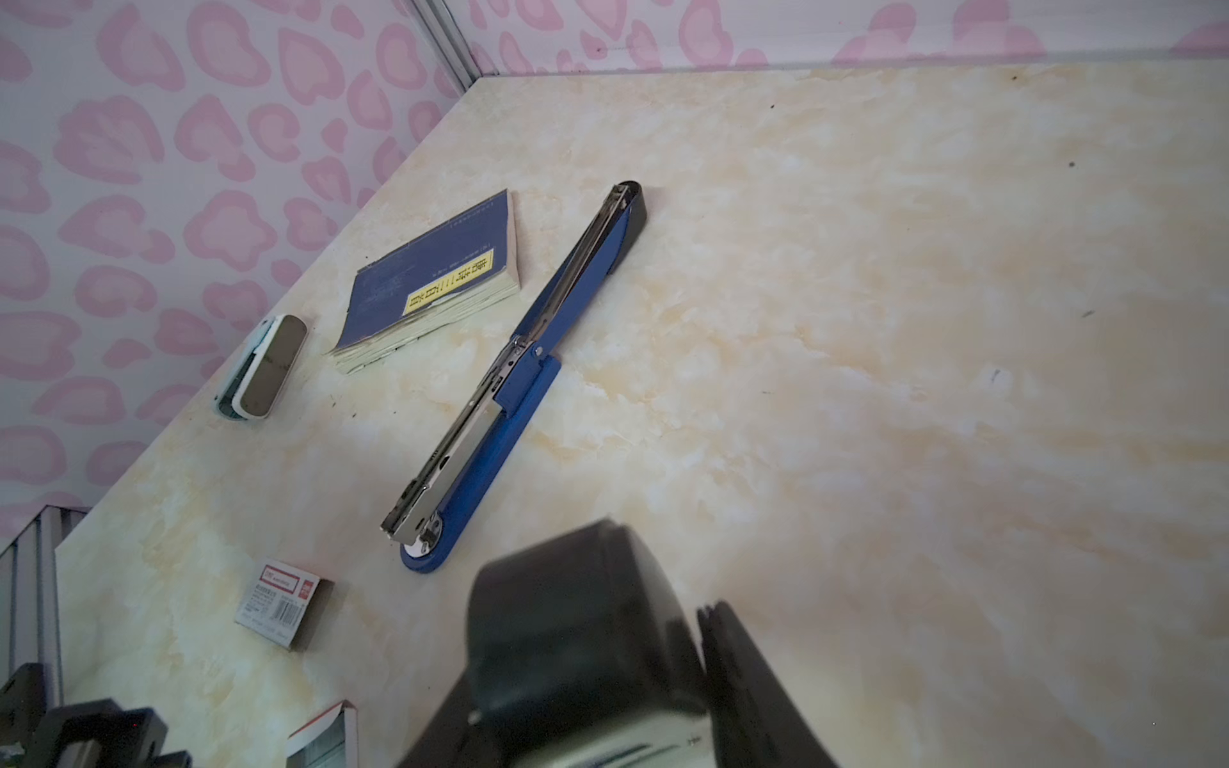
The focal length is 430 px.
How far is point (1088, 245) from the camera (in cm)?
21.0
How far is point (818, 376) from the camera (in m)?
0.230
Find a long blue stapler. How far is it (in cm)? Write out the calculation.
Position in the image: (437, 505)
Edges: (401, 558), (643, 202)
Apparent size = √((643 − 401)² + (558 − 202)²) = 430 px
Physical size ≈ 28.1 cm
Depth = focal length × physical size ÷ apparent size = 430 × 28.1 ÷ 430 = 28.1 cm
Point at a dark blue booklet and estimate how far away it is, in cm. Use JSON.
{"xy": [450, 273], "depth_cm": 37.9}
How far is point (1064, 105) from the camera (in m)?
0.249
